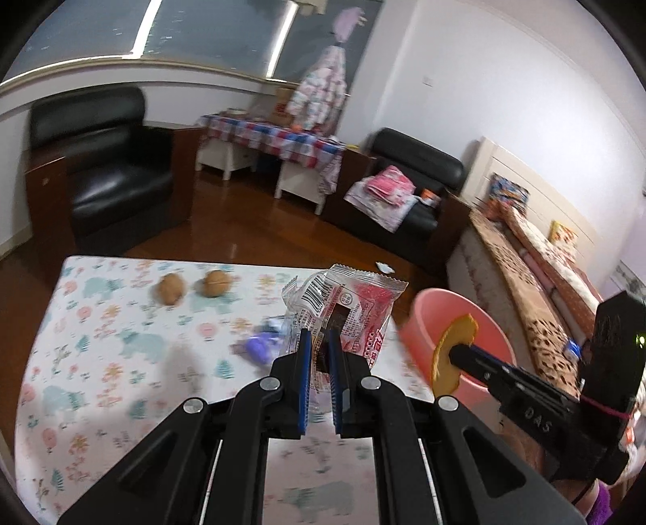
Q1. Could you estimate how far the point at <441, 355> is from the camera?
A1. 0.166 metres.

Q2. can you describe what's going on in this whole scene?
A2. a black gripper is at a table with an animal-and-plant print cover, with a clear printed wrapper at its jaws and two walnut-like things and a small purple item nearby. a pink bin sits beside the table. behind it is a room with a dark wood floor, two black armchairs, a low table with a checked cloth and a bed.

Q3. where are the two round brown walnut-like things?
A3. on the printed table cover

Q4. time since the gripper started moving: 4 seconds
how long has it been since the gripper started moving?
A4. it's been 4 seconds since the gripper started moving.

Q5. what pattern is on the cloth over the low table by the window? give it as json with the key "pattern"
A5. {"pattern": "checked"}

